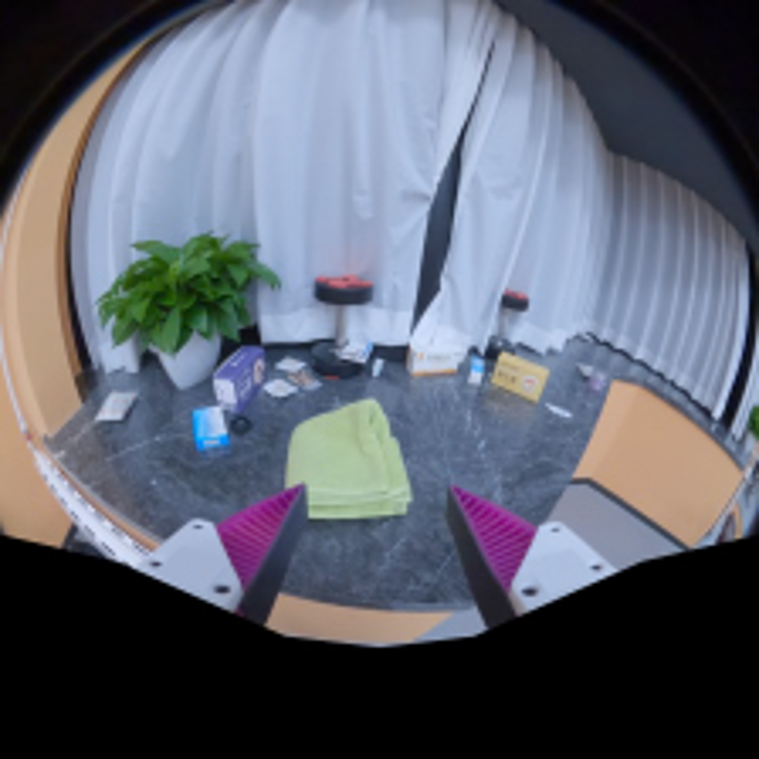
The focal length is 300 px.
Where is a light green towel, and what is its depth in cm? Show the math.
Pixel: (350, 459)
Edges: (289, 459), (401, 459)
Span in pixels = 401 - 289 = 112 px
Physical span ≈ 19.2 cm
Distance from the camera = focal length × physical span / span in pixels = 300 × 19.2 / 112 = 51.4 cm
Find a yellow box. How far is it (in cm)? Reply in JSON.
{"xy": [516, 374], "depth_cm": 86.3}
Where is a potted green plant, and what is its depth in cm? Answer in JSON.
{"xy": [181, 303], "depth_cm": 49.8}
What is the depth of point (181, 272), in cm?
45.0
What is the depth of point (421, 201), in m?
0.689
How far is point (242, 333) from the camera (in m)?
0.921
